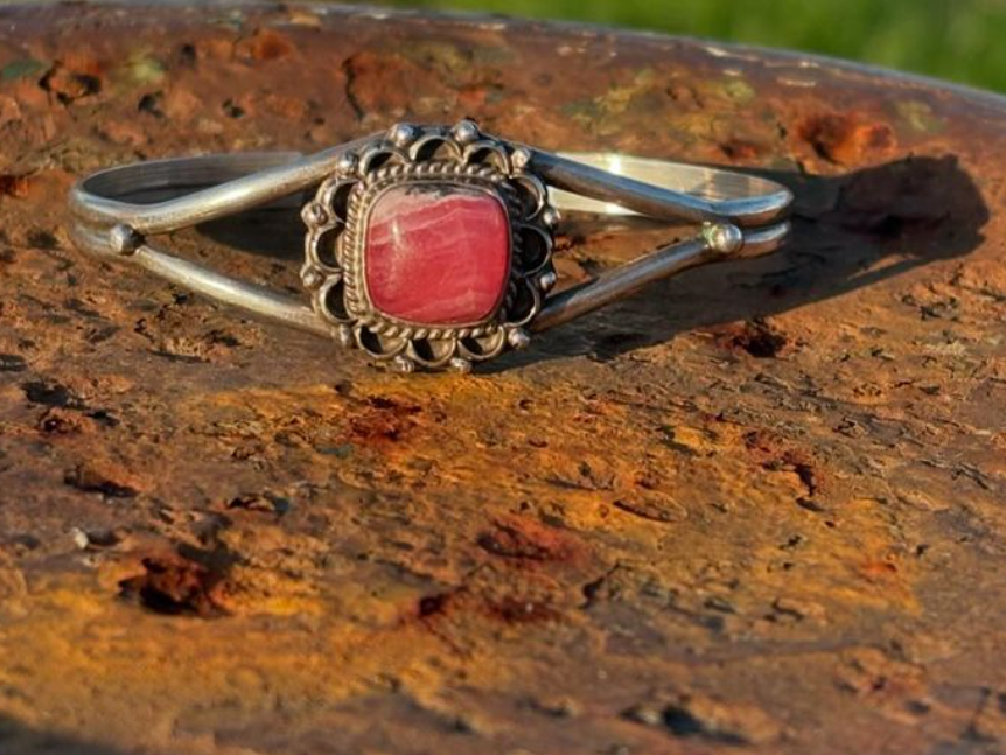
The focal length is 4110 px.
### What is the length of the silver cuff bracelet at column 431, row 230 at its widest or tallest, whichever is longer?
I'd guess 0.061m.

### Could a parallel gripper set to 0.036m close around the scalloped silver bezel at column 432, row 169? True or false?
True.

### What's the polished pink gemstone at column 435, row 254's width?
Maybe 0.013m.

